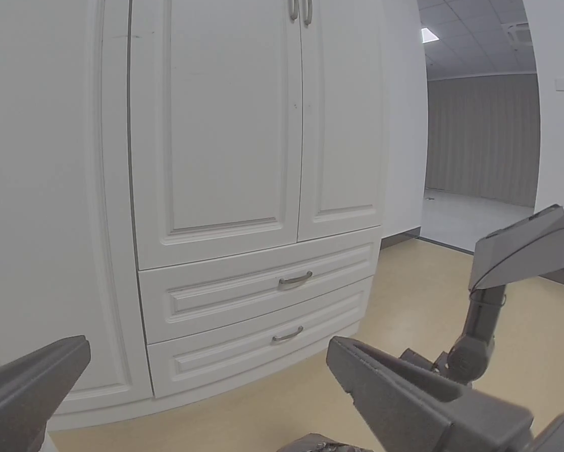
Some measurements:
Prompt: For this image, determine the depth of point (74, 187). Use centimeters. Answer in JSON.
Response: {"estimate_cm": 34.2}

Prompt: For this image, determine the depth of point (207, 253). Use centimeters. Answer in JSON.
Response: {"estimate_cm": 53.5}

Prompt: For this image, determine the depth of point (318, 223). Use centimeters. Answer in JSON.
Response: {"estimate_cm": 72.5}

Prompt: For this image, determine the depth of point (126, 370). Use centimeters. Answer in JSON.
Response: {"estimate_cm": 47.7}

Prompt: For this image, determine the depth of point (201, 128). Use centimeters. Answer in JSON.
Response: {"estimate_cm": 46.4}

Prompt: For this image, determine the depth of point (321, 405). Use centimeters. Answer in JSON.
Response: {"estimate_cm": 69.7}

